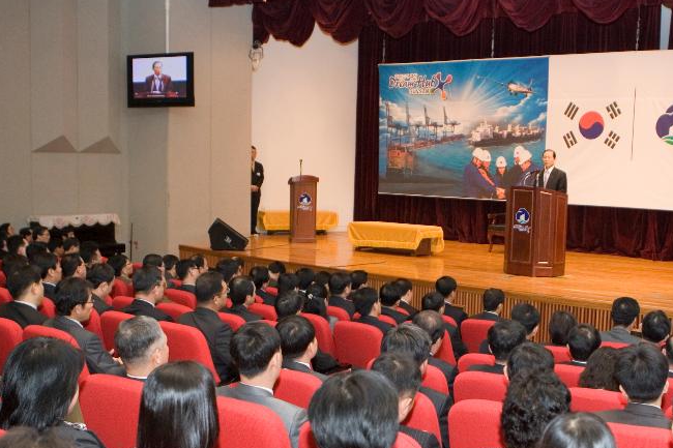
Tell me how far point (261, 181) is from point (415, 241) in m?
3.27

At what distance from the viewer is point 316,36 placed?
14.5m

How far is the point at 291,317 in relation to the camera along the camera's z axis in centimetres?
394

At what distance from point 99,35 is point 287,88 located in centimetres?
327

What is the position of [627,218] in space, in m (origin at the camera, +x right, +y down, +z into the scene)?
(4.07, -0.07, 12.07)

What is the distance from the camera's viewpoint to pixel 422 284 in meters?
8.82

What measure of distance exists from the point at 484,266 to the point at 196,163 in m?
4.24

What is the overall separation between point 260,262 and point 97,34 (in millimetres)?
3942

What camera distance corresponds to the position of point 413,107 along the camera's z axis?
13715 mm

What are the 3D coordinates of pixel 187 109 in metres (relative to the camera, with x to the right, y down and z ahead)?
(-1.93, -1.49, 11.85)

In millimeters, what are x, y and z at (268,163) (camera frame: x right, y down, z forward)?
(-1057, -937, 14139)

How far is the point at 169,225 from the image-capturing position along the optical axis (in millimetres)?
11755

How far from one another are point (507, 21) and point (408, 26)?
3.45 meters

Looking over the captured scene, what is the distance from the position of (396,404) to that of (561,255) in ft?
24.4

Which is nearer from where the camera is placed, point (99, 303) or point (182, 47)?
point (99, 303)

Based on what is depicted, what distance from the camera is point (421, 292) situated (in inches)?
347

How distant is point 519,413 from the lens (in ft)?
7.88

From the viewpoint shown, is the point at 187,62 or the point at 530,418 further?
the point at 187,62

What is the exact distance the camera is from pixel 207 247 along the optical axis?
38.5 feet

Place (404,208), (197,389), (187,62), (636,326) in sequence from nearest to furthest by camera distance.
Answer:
1. (197,389)
2. (636,326)
3. (187,62)
4. (404,208)

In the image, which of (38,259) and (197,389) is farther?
(38,259)

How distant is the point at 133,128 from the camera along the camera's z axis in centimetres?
1227

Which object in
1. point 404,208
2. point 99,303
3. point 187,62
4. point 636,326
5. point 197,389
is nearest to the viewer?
point 197,389
